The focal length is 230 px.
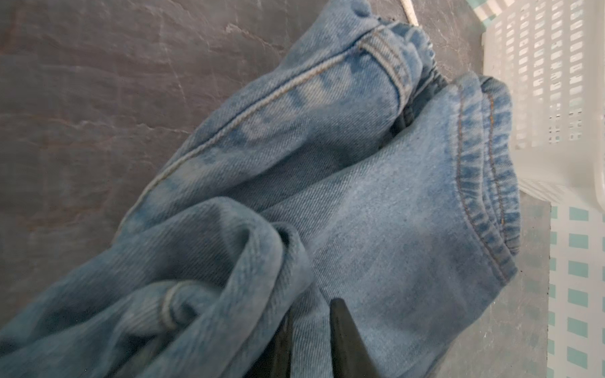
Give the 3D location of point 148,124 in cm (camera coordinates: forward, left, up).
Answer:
(9.5, 6.4, 2.5)

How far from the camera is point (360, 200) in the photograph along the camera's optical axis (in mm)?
120

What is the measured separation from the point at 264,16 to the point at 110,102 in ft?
0.286

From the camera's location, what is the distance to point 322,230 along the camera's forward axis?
0.373ft

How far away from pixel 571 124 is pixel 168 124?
35.7 centimetres

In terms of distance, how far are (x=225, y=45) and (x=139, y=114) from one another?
0.170ft

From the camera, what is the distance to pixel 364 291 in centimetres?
13.1

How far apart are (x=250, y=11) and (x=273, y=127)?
64 mm

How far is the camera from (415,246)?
0.459ft

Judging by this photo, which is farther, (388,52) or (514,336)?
(514,336)

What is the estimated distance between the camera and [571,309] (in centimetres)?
43.3

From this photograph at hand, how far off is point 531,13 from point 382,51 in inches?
12.62

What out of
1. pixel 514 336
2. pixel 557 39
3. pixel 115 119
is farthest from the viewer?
pixel 514 336

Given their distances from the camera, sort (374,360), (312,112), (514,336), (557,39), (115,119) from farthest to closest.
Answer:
(514,336) → (557,39) → (374,360) → (312,112) → (115,119)

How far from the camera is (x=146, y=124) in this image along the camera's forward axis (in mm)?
95

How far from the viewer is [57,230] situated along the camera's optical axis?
0.262ft

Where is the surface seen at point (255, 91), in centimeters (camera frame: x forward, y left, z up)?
(10.6, 2.2, 4.3)

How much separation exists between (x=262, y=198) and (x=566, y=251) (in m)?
0.686

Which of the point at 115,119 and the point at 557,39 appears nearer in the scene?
the point at 115,119

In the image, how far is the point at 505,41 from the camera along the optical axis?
29.3 cm

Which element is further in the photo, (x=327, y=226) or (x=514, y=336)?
(x=514, y=336)

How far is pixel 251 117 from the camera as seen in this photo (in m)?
0.104

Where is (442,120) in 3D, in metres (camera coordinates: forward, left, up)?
(0.130, -0.082, 0.038)
